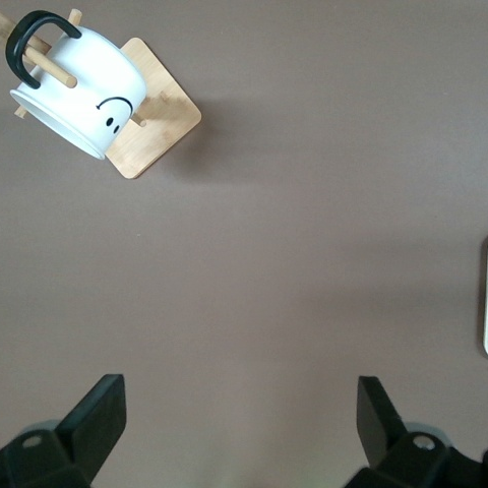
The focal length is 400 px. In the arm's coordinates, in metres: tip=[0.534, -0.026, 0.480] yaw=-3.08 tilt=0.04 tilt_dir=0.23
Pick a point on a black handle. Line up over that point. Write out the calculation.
Black handle: pixel (36, 19)
Going straight down, the gripper lands at: (273, 258)
Offset right in the image ≈ -0.175 m
Offset up in the image ≈ 0.232 m
Image right, in the arm's axes = (cos(yaw), sin(yaw)) = (cos(-3.08), sin(-3.08)) = (-0.998, -0.062)
Image up, in the arm's axes = (-sin(yaw), cos(yaw)) = (0.062, -0.998)
Move = offset right × image right + offset up × image up = -0.175 × (-0.998, -0.062) + 0.232 × (0.062, -0.998) = (0.189, -0.221) m
New position = tip + move = (0.534, -0.026) + (0.189, -0.221) = (0.723, -0.247) m
Distance to move = √(0.189² + (-0.221)²) = 0.291 m
Lined up already (within 0.02 m)? 0.291 ≥ 0.02, so no
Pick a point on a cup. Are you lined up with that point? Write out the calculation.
Cup: pixel (90, 112)
Going straight down, the gripper lands at: (273, 258)
Offset right in the image ≈ -0.152 m
Offset up in the image ≈ 0.168 m
Image right, in the arm's axes = (cos(yaw), sin(yaw)) = (cos(-3.08), sin(-3.08)) = (-0.998, -0.062)
Image up, in the arm's axes = (-sin(yaw), cos(yaw)) = (0.062, -0.998)
Move = offset right × image right + offset up × image up = -0.152 × (-0.998, -0.062) + 0.168 × (0.062, -0.998) = (0.162, -0.158) m
New position = tip + move = (0.534, -0.026) + (0.162, -0.158) = (0.696, -0.184) m
Distance to move = √(0.162² + (-0.158)²) = 0.226 m
Lined up (within 0.02 m)? 0.226 ≥ 0.02, so no
